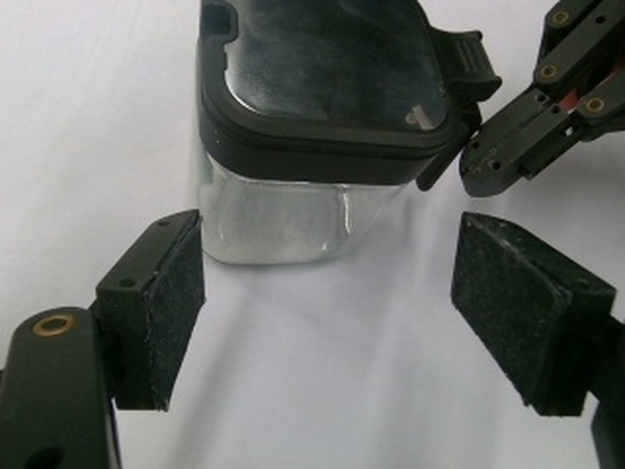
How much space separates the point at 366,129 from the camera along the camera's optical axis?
4.35 inches

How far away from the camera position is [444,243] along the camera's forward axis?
21.0 cm

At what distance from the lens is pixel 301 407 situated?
15.7 cm

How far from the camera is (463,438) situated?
16.9 centimetres

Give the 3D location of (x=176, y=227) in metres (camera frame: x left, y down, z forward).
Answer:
(0.030, -0.002, 0.092)

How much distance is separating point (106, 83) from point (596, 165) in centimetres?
28.3

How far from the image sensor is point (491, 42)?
296 millimetres

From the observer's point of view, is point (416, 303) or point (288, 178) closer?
point (288, 178)

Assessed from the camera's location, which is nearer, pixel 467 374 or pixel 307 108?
pixel 307 108

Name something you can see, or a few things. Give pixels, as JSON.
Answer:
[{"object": "clear glossy glass jar", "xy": [284, 210]}]

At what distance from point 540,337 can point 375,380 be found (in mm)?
102

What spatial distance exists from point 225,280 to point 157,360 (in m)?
0.099

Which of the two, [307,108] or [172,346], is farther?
[307,108]

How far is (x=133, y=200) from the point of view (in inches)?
6.93

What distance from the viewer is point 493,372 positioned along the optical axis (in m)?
0.185

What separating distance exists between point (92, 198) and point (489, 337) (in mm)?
156

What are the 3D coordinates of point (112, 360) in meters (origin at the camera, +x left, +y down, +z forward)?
(0.034, 0.021, 0.069)

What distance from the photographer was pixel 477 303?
97 millimetres
